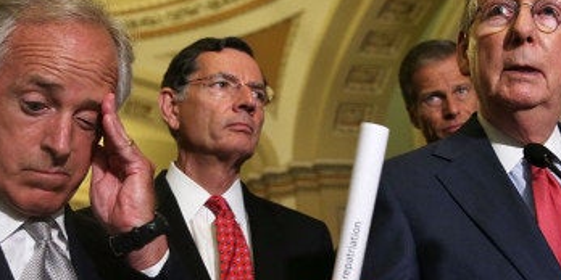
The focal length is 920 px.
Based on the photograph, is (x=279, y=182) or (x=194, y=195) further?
(x=279, y=182)

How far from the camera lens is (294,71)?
909cm

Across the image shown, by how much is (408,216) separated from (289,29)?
24.9 ft

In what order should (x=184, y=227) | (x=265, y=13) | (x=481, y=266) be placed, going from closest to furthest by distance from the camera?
(x=481, y=266) → (x=184, y=227) → (x=265, y=13)

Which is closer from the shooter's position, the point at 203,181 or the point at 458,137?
the point at 458,137

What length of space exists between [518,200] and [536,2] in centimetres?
38

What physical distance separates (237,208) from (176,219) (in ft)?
0.71

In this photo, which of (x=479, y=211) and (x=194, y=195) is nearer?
(x=479, y=211)

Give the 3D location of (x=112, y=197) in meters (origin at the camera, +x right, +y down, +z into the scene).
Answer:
(-0.26, 0.09, 1.44)

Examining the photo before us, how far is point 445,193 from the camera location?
1.47m

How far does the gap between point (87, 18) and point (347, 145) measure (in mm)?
7742

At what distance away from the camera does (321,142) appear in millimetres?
9166

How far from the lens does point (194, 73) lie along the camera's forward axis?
2.55 metres

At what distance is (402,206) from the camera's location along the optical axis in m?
1.45

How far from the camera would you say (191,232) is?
2.15m

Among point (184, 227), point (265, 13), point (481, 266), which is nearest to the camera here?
point (481, 266)

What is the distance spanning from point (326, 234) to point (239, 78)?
21.6 inches

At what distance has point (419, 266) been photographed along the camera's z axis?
1424 mm

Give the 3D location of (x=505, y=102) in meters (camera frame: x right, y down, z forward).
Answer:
(0.38, -0.06, 1.55)

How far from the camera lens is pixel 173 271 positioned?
1378 millimetres

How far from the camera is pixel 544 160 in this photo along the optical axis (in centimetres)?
132

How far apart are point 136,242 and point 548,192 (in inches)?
26.5

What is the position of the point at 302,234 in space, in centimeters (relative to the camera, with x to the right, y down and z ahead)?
(5, 22, 215)
